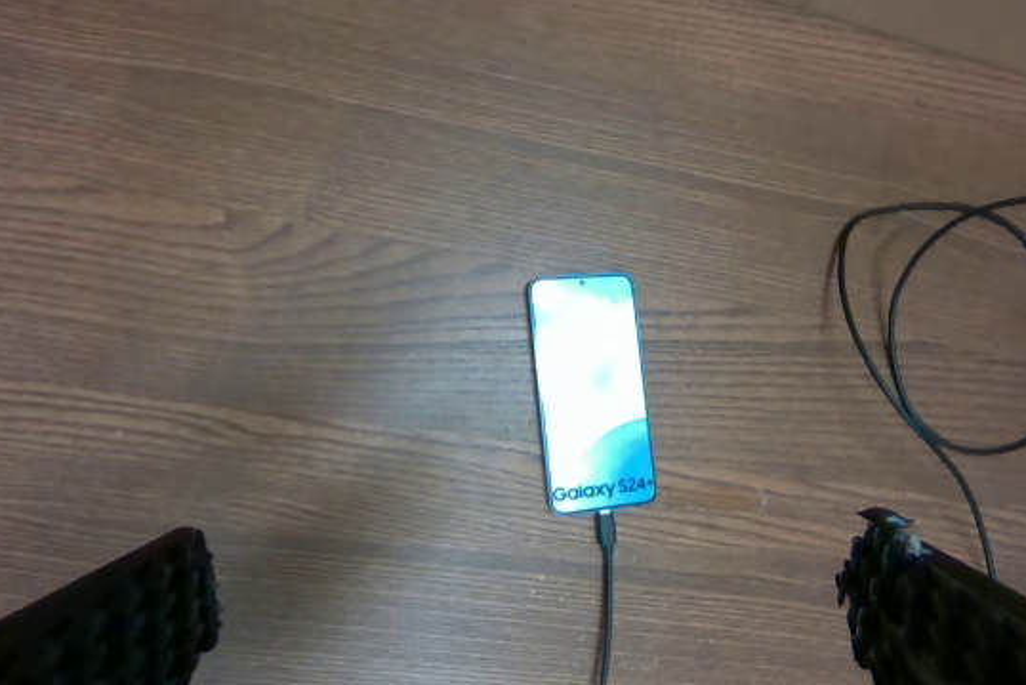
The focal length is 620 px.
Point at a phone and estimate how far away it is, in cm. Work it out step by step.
Pixel: (590, 367)
Edges: (579, 275), (604, 509)
Span in the image = √((604 - 579)² + (509 - 275)²) = 235 px
True span ≈ 15.7 cm
Depth = focal length · true span / span in the image = 620 · 15.7 / 235 = 41.4 cm
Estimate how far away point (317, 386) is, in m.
0.39
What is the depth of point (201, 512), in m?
0.37
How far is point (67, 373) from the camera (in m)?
0.36
